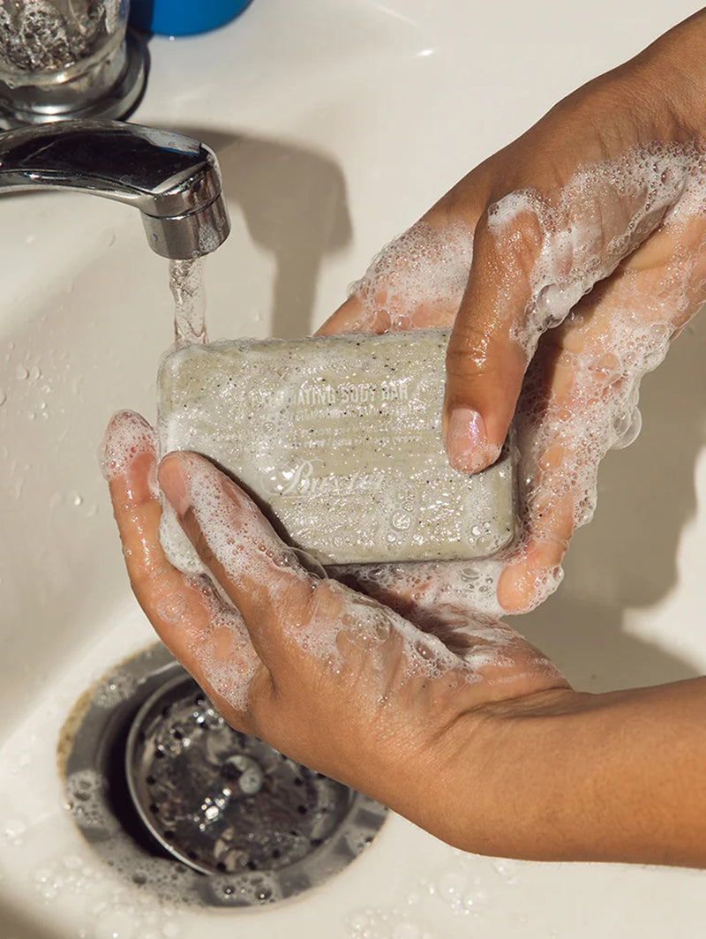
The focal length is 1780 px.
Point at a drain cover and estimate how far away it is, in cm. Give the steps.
Pixel: (201, 795)
Endpoints: (65, 724), (341, 868)
Size in the image = √((341 − 65)² + (868 − 724)²) = 311 px
Actual size ≈ 10.6 cm
Distance from the camera = focal length × actual size / size in the image = 1780 × 10.6 / 311 = 60.7 cm
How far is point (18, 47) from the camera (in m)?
0.536
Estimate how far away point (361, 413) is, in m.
0.497
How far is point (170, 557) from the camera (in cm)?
52.6
